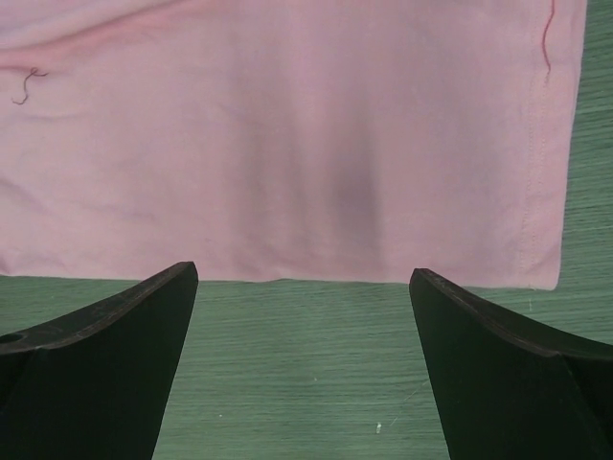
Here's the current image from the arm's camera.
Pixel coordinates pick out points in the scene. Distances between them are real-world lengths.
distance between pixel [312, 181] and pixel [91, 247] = 0.16 m
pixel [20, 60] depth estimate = 0.23 m
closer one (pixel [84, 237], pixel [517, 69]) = pixel [517, 69]
